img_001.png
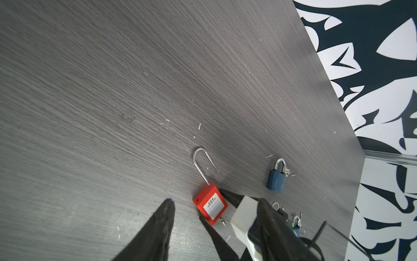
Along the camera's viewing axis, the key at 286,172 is 37 cm out.
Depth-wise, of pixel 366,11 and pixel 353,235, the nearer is pixel 366,11.
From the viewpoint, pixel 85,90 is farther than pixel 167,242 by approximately 7 cm.
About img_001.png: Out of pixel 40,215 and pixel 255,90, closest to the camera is pixel 40,215.
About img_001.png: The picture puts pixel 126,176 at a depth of 18 cm.
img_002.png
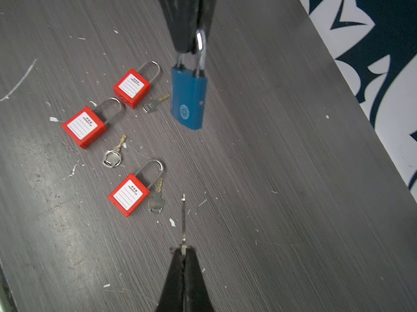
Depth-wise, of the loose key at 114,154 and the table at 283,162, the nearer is the loose key.
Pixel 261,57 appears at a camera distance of 39 cm.
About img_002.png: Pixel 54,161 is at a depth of 22 cm.
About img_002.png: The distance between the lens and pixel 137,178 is 26 cm.
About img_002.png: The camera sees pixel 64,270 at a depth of 21 cm.
